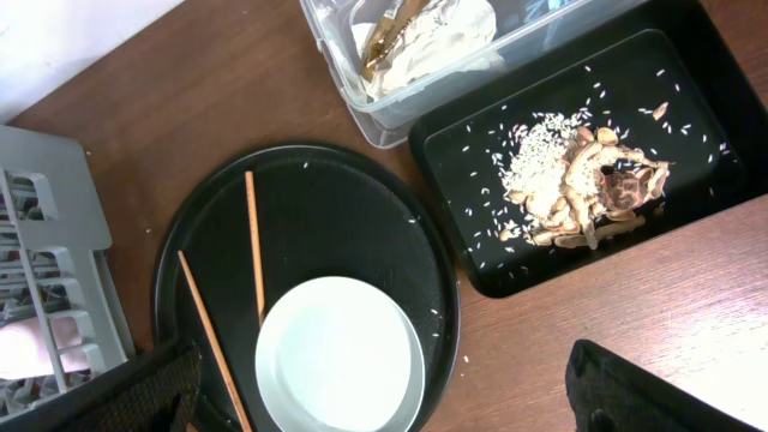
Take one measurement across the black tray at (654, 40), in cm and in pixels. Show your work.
Physical size ≈ 19.6 cm
Edge pixels: (553, 51), (637, 243)
Size in pixels = √((637 - 553)² + (243 - 51)²) = 210 px
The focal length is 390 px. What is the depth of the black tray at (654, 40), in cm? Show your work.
Depth = focal length · physical size / size in pixels = 390 · 19.6 / 210 = 36.4 cm
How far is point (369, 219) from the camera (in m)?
0.421
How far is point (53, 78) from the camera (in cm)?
53.6
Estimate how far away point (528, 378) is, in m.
0.374
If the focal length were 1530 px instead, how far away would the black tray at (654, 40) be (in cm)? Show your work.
Depth = focal length · physical size / size in pixels = 1530 · 19.6 / 210 = 142.8 cm
